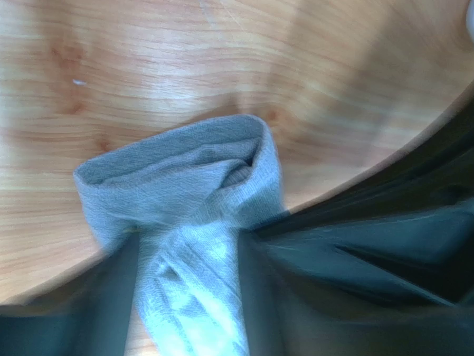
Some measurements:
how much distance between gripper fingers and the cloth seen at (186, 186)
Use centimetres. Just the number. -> 2.6
